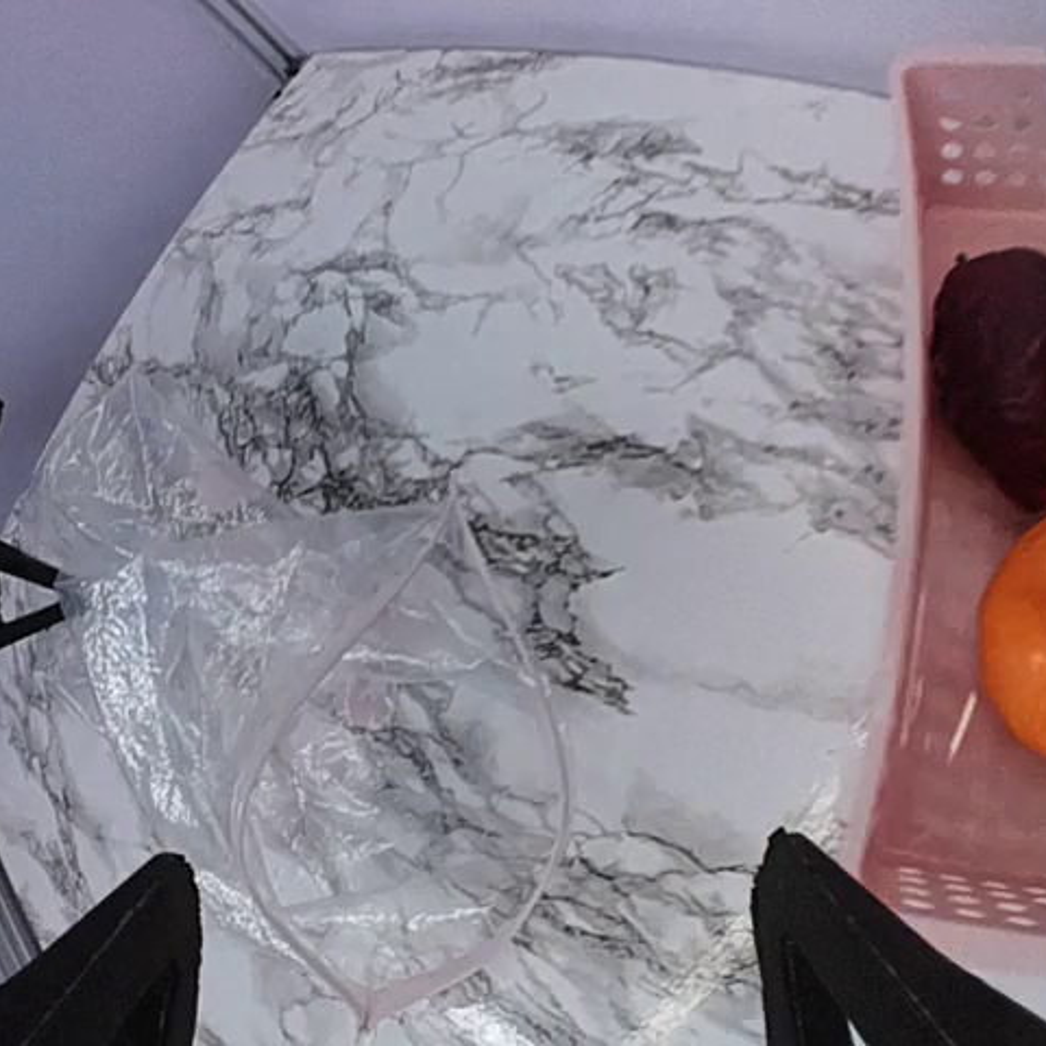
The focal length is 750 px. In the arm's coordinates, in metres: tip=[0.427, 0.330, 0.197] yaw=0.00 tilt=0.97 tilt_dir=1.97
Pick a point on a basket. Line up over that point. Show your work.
Basket: pixel (1007, 850)
Where the gripper would land: (722, 839)
Error right in the image ≈ 0.103 m
Error up in the image ≈ -0.019 m
Image right, in the arm's axes = (cos(yaw), sin(yaw)) = (cos(0.00), sin(0.00)) = (1.000, 0.000)
Image up, in the arm's axes = (-sin(yaw), cos(yaw)) = (0.000, 1.000)
Move = error right × image right + error up × image up = 0.103 × (1.000, 0.000) + (-0.019) × (0.000, 1.000) = (0.103, -0.019) m
Goal = tip + move = (0.427, 0.330) + (0.103, -0.019) = (0.530, 0.311) m
Length of the move = √(0.103² + (-0.019)²) = 0.105 m
Already lined up (within 0.02 m)? 0.105 ≥ 0.02, so no
